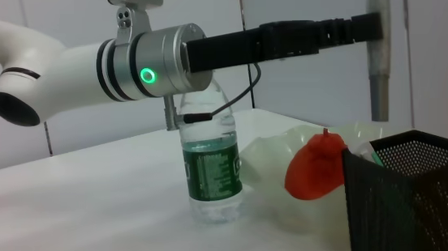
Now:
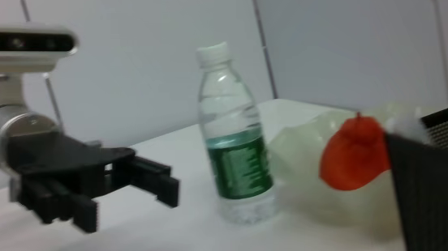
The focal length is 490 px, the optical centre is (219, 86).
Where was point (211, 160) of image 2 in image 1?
[186, 163]
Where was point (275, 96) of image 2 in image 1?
[253, 106]
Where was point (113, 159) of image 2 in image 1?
moved
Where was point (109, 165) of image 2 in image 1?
moved
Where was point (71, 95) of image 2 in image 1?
hidden
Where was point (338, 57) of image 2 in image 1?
[315, 75]
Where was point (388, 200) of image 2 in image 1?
[343, 212]
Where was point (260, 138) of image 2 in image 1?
[233, 146]
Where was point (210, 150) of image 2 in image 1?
[187, 153]
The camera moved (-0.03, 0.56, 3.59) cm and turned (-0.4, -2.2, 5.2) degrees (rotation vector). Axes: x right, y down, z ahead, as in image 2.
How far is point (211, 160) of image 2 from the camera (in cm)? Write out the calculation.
In image 1: (186, 163)
Lens distortion: small
Without the rotation = (186, 163) rotated by (0.4, 2.2, -5.2) degrees = (212, 161)
Parallax in x = 212 - 211 = 1 px, too small to triangulate
Estimated depth ~ 48.3 cm
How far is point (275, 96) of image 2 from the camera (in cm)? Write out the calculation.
In image 1: (253, 106)
Lens distortion: small
Without the rotation = (253, 106) rotated by (0.4, 2.2, -5.2) degrees = (273, 99)
Parallax in y = 99 - 96 = 3 px, too small to triangulate
Estimated depth ~ 99.1 cm
